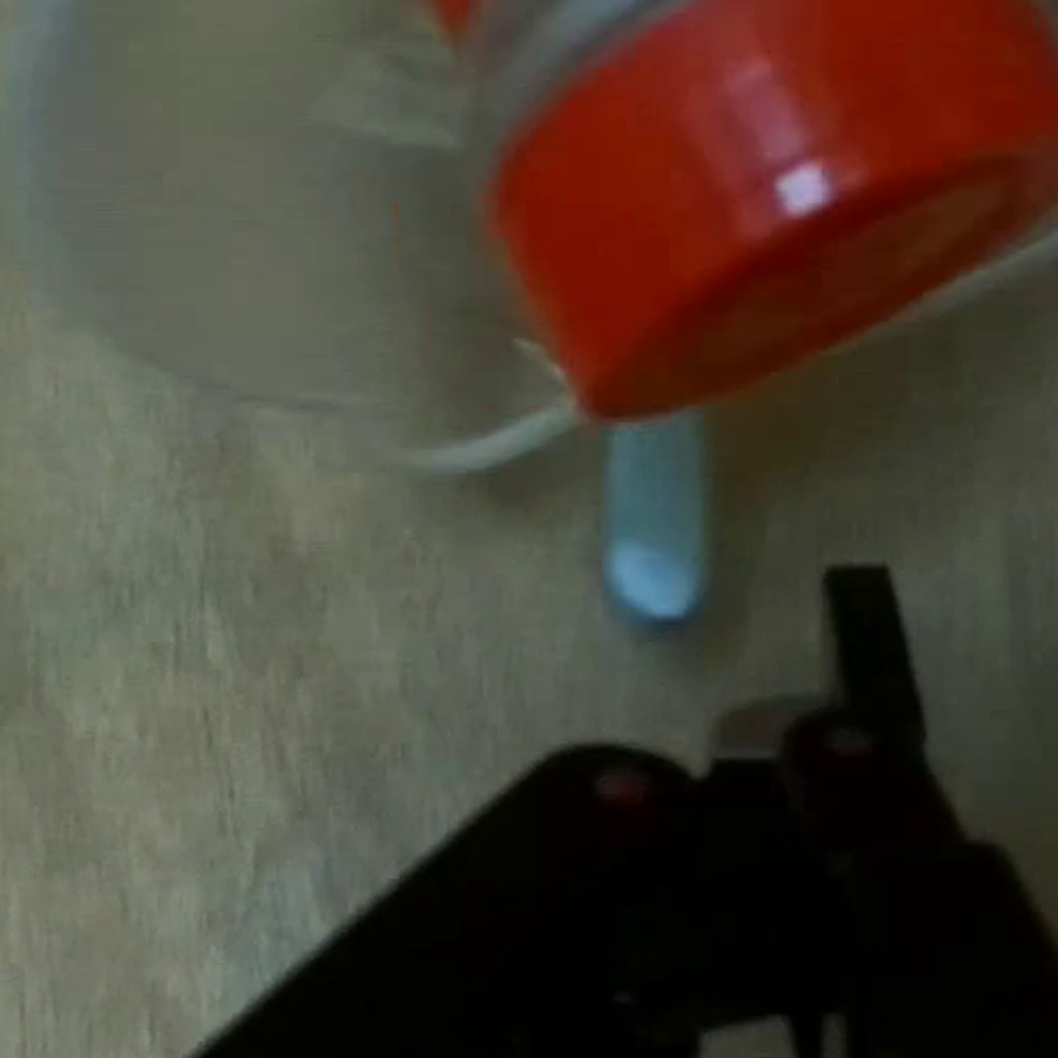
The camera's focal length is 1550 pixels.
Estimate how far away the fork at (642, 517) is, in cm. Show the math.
Actual size ~ 1.5 cm
Opposite edges: (605, 516), (708, 519)
Apparent size = sqrt((708 - 605)**2 + (519 - 516)**2) = 103 px
Depth = focal length * actual size / apparent size = 1550 * 1.5 / 103 = 22.6 cm
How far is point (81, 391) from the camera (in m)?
0.24
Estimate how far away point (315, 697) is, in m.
0.23
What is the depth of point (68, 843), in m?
0.23
